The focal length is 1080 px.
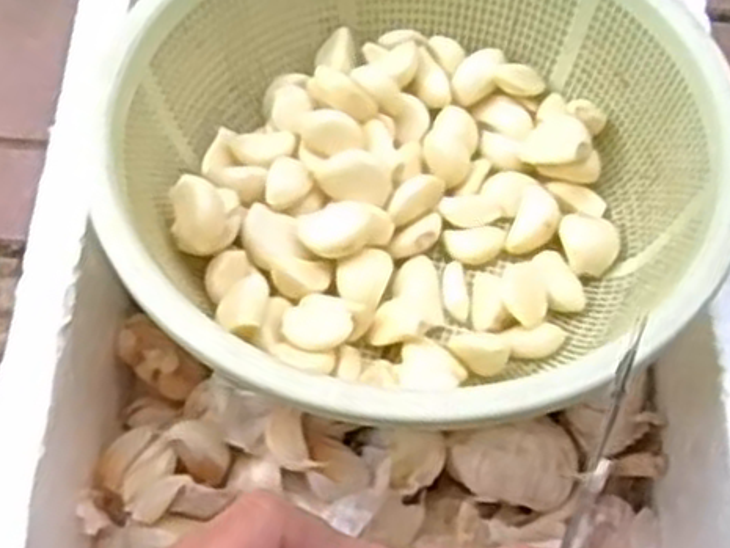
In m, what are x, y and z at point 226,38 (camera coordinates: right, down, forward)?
(-0.063, -0.107, 0.489)

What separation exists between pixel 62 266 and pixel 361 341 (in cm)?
12.7

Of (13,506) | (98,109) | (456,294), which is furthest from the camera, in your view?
(456,294)

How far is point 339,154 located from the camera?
48.3 cm

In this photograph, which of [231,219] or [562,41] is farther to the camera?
[562,41]

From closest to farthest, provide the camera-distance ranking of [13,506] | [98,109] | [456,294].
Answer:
1. [13,506]
2. [98,109]
3. [456,294]

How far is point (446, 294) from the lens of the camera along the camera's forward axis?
1.557ft

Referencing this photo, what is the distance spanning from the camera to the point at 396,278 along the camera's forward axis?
0.473 metres

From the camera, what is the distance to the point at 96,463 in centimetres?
46.0

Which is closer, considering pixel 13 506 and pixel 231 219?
pixel 13 506

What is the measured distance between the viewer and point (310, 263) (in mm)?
469

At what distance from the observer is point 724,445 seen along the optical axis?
39.6 centimetres

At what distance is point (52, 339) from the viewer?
16.05 inches

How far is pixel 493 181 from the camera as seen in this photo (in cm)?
50.2

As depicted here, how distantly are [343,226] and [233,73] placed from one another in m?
0.101

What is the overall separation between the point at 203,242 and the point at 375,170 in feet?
0.285

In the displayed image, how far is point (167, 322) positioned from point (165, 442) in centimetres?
9.3

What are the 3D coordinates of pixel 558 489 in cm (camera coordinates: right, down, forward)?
(8.2, 9.1, 46.0)

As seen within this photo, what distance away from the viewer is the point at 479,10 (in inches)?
20.30

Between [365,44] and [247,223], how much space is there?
122mm

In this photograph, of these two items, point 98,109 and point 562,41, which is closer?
point 98,109

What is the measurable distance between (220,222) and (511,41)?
0.175 meters

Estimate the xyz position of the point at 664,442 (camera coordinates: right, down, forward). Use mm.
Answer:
(130, 73, 470)
